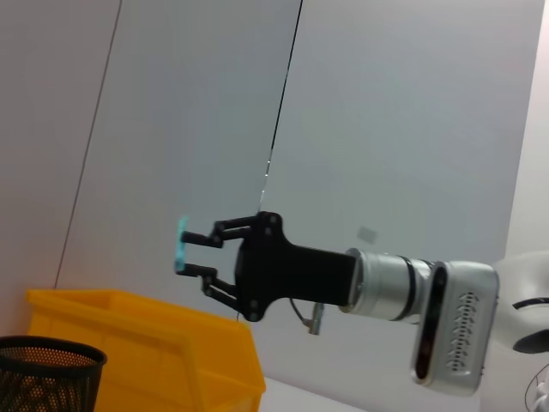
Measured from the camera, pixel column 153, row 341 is 47 centimetres away.
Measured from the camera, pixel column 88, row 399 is 37 centimetres away.
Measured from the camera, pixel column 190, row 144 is 75 centimetres away.
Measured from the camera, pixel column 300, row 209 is 91 centimetres away.
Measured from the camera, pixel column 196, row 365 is 45 centimetres away.
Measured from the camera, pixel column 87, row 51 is 56 centimetres away.
